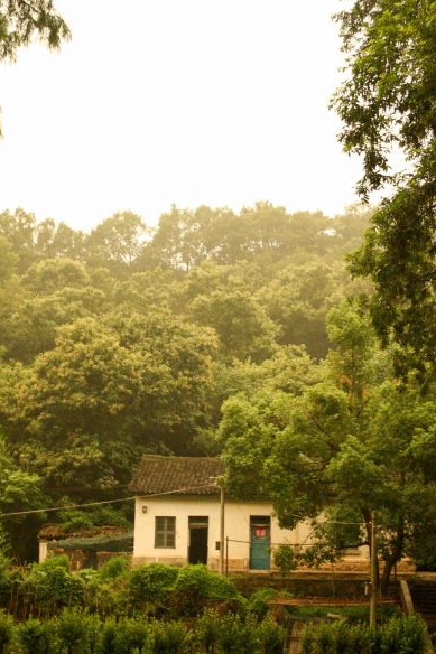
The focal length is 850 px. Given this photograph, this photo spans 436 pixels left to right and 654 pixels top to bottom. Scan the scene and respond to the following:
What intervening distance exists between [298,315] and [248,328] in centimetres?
573

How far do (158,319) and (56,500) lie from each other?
380 inches

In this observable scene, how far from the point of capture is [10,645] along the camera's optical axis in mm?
18876

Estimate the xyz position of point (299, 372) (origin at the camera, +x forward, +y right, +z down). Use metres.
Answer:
(38.64, 3.71, 2.08)

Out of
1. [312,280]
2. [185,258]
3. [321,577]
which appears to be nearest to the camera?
[321,577]

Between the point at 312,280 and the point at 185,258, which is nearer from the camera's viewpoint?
the point at 312,280

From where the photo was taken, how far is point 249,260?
68.3 meters

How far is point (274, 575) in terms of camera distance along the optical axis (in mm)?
27498

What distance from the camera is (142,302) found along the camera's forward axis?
159ft

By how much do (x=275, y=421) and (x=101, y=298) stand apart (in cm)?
2509

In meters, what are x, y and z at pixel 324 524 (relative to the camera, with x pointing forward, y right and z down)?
(23.25, 2.92, 5.44)

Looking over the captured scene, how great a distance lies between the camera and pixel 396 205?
34.8 feet

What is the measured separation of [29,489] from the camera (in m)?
32.7

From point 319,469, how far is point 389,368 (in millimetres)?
7038

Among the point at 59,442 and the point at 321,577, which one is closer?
the point at 321,577

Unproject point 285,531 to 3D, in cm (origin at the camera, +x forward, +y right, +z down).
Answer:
(3027, 240, 734)

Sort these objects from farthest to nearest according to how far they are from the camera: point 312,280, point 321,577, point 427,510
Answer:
point 312,280, point 321,577, point 427,510

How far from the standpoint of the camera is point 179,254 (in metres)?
68.9

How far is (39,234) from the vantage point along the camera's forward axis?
65.7 metres

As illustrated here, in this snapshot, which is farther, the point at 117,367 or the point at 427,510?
the point at 117,367

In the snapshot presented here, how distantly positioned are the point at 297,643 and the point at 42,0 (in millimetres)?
15419

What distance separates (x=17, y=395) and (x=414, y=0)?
96.8 feet

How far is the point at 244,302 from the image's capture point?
46.8 metres
